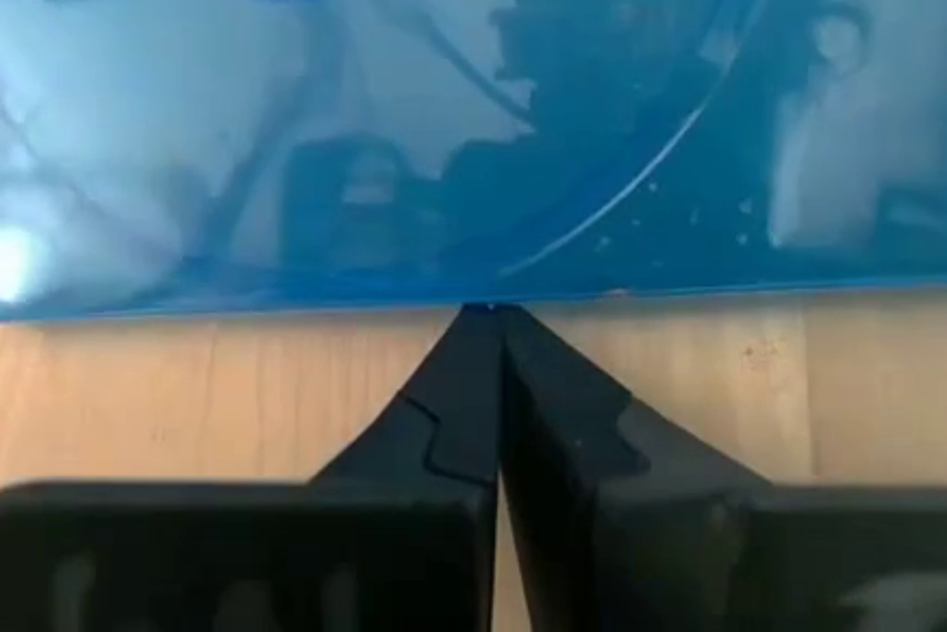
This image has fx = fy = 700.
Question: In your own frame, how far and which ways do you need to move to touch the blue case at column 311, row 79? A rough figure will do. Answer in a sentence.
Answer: The three-part move needed to put the fingertips on the blue case at column 311, row 79 is 3cm left, 4cm up and 1cm forward.

